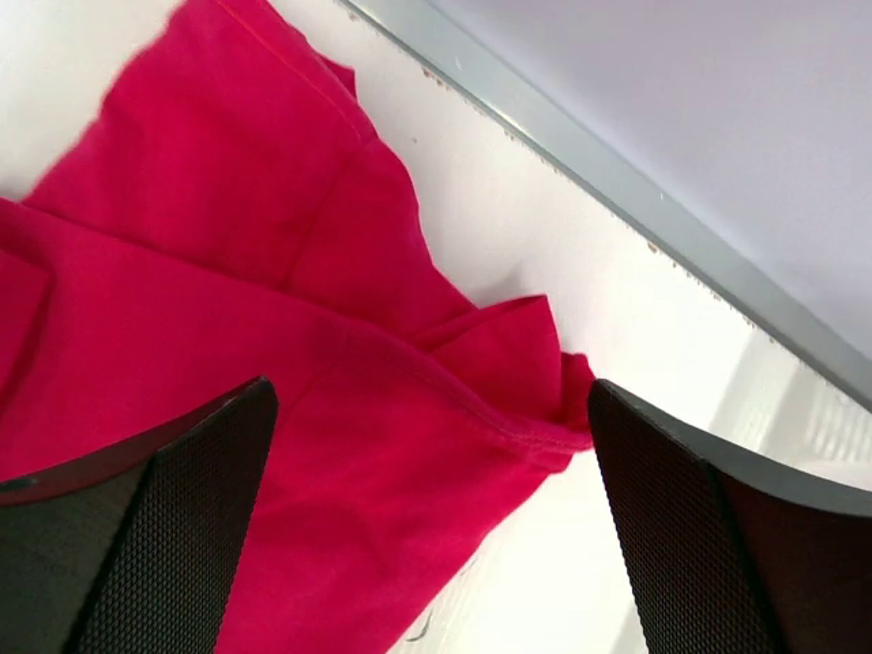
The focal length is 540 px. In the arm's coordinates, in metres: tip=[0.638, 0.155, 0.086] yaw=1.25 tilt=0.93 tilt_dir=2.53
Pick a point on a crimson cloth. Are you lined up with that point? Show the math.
Crimson cloth: pixel (222, 237)
Where the gripper would land if lowered straight down: (378, 374)
Gap right in the picture ≈ -0.055 m
Gap up in the picture ≈ 0.047 m
Picture right, in the arm's axes = (cos(yaw), sin(yaw)) = (cos(1.25), sin(1.25)) = (0.315, 0.949)
Picture up, in the arm's axes = (-sin(yaw), cos(yaw)) = (-0.949, 0.315)
Move = gap right × picture right + gap up × picture up = -0.055 × (0.315, 0.949) + 0.047 × (-0.949, 0.315) = (-0.062, -0.037) m
Goal = tip + move = (0.638, 0.155) + (-0.062, -0.037) = (0.576, 0.118) m
Distance to move = √((-0.062)² + (-0.037)²) = 0.072 m
Lined up (within 0.02 m)? 0.072 ≥ 0.02, so no
